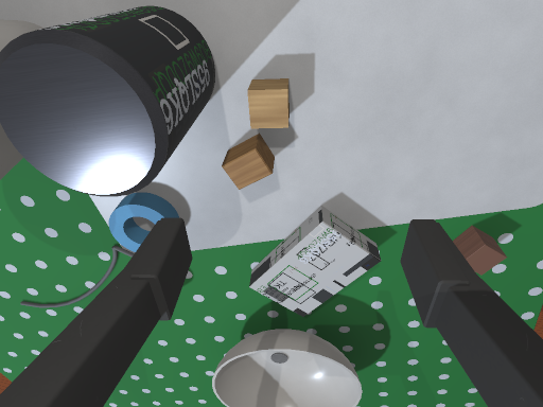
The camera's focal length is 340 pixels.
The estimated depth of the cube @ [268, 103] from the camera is 21.5 centimetres.
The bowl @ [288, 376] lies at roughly 43.5 centimetres from the camera.
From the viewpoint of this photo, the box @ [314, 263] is 29.4 centimetres away.
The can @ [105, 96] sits 13.2 centimetres from the camera.
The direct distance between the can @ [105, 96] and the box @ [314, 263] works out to 21.4 centimetres.
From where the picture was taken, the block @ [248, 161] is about 23.7 centimetres away.
